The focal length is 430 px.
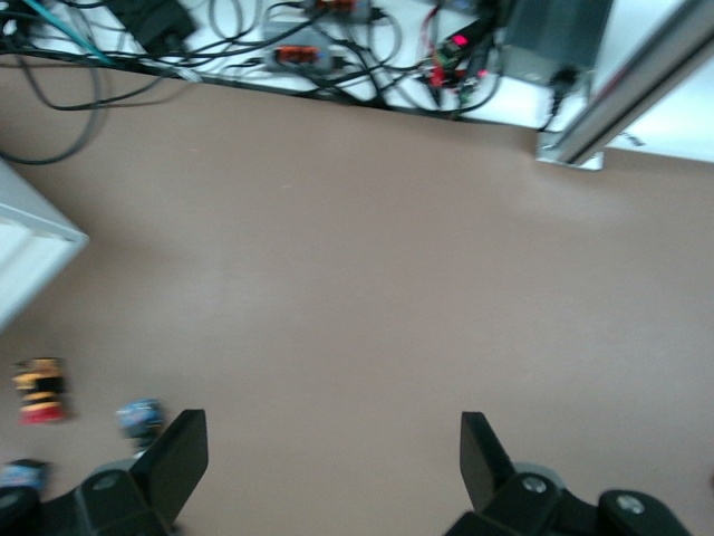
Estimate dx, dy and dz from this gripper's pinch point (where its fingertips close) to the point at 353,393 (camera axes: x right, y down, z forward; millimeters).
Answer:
(1, 86, 367)

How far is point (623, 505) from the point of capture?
9.5 centimetres

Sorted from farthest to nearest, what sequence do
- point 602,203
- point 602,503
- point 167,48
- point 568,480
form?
1. point 167,48
2. point 602,203
3. point 568,480
4. point 602,503

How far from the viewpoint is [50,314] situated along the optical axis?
557 millimetres

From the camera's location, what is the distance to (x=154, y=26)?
601mm

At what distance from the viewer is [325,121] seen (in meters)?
0.588

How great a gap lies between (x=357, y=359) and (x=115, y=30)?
58.2 centimetres

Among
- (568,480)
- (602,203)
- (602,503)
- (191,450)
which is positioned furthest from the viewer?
(602,203)

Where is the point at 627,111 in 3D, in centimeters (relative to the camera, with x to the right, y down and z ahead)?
(25.9, -15.7, 41.6)

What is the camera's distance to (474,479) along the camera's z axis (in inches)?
5.15

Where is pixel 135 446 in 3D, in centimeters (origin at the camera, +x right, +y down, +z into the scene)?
(-27.7, 21.3, 52.8)

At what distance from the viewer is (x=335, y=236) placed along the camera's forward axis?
0.563 m

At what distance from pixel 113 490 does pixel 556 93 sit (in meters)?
0.648

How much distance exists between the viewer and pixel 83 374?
0.544 metres

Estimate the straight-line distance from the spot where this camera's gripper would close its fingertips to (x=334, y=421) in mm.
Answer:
382

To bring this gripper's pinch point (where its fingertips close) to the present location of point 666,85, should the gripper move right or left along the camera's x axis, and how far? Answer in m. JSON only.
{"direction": "right", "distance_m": 0.266}

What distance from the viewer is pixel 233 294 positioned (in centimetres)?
55.5

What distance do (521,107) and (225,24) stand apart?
433 millimetres

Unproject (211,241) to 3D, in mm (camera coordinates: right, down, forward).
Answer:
(-195, -41, 566)

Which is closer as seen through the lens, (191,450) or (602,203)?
(191,450)

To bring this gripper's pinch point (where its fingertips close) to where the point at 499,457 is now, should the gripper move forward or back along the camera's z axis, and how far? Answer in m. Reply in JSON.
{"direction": "back", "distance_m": 0.046}

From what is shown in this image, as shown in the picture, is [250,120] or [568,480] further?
[250,120]

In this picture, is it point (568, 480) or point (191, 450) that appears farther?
point (568, 480)

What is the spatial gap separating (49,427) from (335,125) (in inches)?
20.88

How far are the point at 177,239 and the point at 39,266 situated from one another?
0.173 meters

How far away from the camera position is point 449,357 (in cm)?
53.5

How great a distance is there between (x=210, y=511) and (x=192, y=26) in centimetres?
64.8
